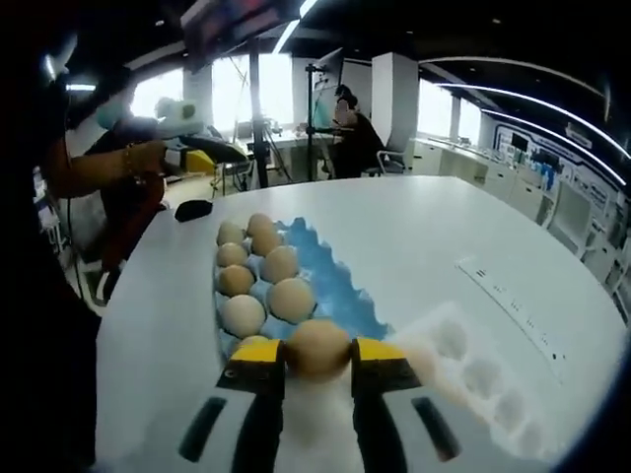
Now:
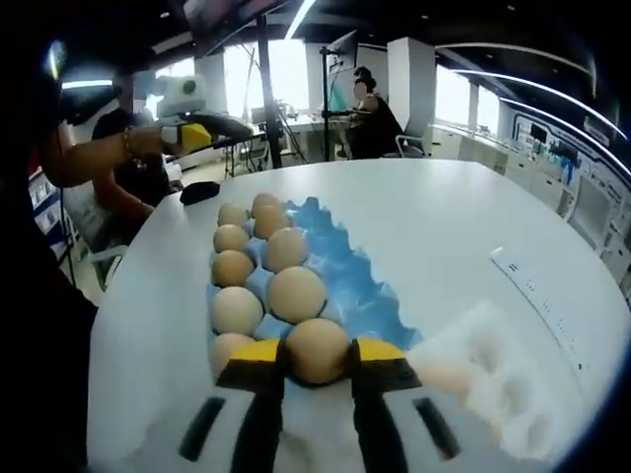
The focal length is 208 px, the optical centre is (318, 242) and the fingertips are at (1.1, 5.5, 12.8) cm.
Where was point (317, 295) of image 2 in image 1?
[309, 300]
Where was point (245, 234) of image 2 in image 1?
[244, 251]
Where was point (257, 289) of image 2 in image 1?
[260, 296]
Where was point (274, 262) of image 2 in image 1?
[272, 275]
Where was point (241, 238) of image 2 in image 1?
[241, 255]
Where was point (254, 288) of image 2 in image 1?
[257, 296]
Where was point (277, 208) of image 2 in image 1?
[271, 228]
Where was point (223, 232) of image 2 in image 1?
[227, 249]
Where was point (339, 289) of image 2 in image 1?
[325, 295]
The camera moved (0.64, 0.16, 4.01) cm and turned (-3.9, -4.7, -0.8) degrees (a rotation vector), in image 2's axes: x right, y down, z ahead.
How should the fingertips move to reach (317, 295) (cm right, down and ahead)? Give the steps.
Match in image 1: (309, 300)
Lens distortion: too large to triangulate
Depth by eye ≈ 13.9 cm
Right of the camera = (x - centre x) · depth / focal length = (317 - 318) · 13.9 / 208 = -0.1 cm
Down from the camera = (y - centre y) · depth / focal length = (295 - 242) · 13.9 / 208 = 3.5 cm
From the fingertips = (right, down, depth) - fingertips = (-0.1, 3.5, 13.9) - (1.1, 5.5, 12.8) = (-1.2, -2.0, 1.1) cm
Is that point where the fingertips would close? no
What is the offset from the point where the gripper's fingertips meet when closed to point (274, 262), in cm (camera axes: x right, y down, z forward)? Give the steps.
Match in image 1: (272, 275)
Lens distortion: too large to triangulate
Depth by eye ≈ 17.2 cm
Right of the camera = (x - centre x) · depth / focal length = (274 - 318) · 17.2 / 208 = -3.6 cm
Down from the camera = (y - centre y) · depth / focal length = (262 - 242) · 17.2 / 208 = 1.7 cm
From the fingertips = (right, down, depth) - fingertips = (-3.6, 1.7, 17.2) - (1.1, 5.5, 12.8) = (-4.7, -3.8, 4.4) cm
Is that point where the fingertips would close? no
